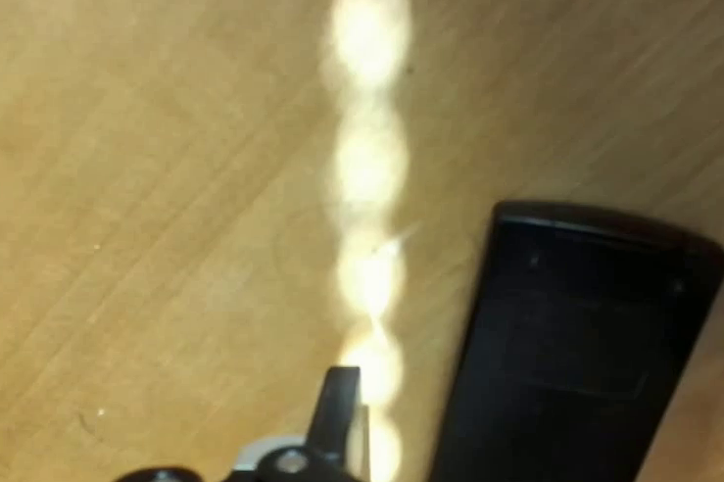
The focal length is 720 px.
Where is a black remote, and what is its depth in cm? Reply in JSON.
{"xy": [567, 375], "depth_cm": 16.6}
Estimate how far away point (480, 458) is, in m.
0.179
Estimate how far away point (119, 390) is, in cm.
18.2
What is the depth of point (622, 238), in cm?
15.1
